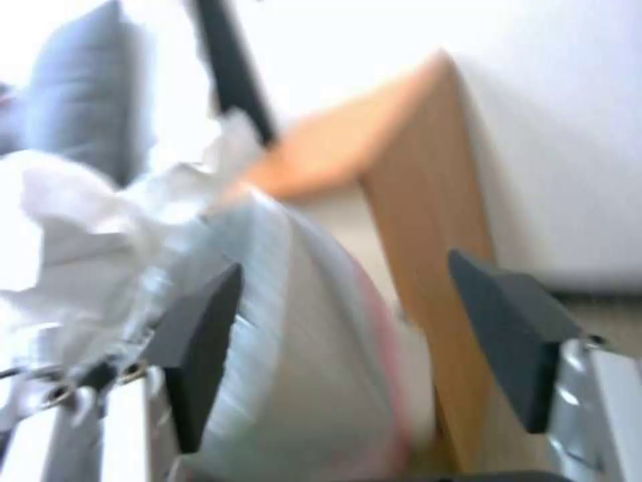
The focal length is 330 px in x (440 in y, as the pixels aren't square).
whether the point at (81, 256) is farther from the viewer than the point at (497, 189)
Answer:
nope
Of the point at (425, 276) and the point at (165, 39), which lies nearer to the camera?
Answer:
The point at (425, 276) is closer to the camera.
What is the Euclidean distance between the point at (81, 256) and the point at (165, 39)?
Answer:
Just about 43.4 cm.
